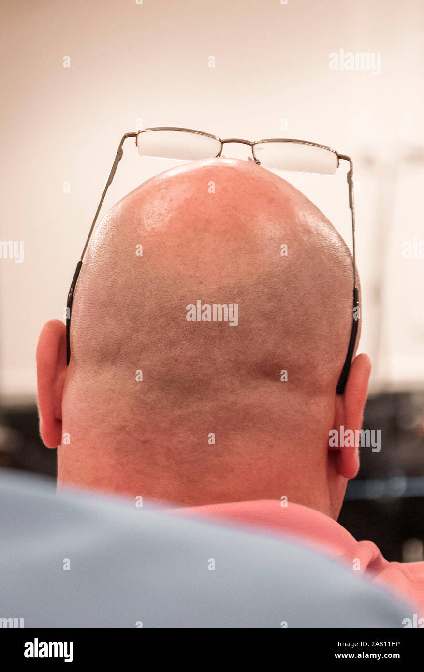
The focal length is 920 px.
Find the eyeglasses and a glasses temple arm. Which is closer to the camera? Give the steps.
Eyeglasses: at (260, 156), depth ≈ 58.0 cm
Glasses temple arm: at (357, 298), depth ≈ 48.1 cm
Comparison: 48.1 < 58.0
Answer: glasses temple arm
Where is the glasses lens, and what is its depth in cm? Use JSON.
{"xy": [296, 157], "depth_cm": 57.9}
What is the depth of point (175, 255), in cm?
43.3
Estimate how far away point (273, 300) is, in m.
0.44
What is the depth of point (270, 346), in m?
0.44
